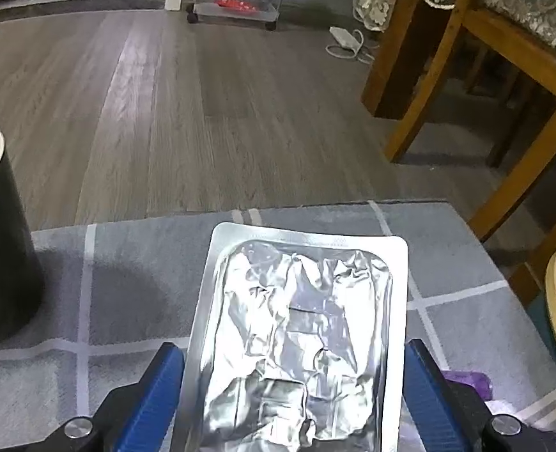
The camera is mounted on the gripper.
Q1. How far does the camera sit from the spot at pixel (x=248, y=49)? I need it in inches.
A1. Depth: 46.7 inches.

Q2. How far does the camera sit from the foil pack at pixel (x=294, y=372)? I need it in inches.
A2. Depth: 4.1 inches.

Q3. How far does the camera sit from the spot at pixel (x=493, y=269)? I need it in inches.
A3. Depth: 13.2 inches.

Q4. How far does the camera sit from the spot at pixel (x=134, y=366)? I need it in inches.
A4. Depth: 8.3 inches.

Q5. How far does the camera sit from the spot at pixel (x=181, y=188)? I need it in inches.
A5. Depth: 26.3 inches.

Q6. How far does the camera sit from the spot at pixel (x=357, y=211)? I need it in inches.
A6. Depth: 13.8 inches.

